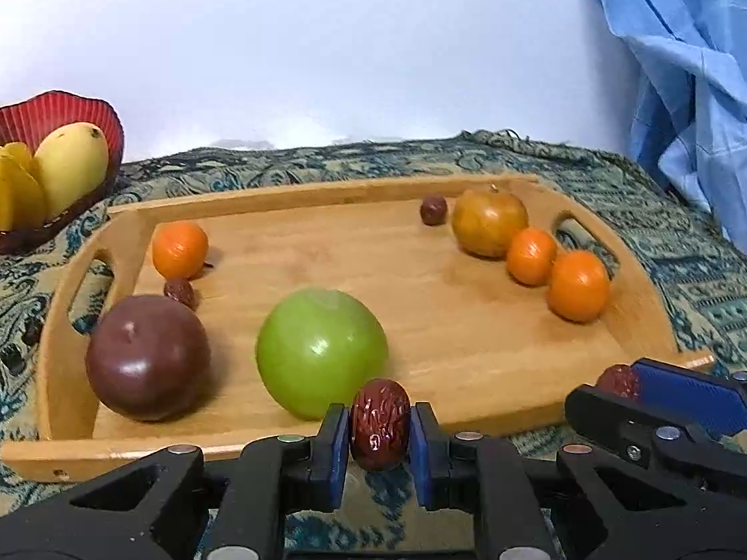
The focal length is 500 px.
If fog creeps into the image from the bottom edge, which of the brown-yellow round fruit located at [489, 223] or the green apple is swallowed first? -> The green apple.
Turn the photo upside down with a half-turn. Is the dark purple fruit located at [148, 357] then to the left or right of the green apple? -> Right.
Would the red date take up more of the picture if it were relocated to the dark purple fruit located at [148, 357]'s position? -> No.
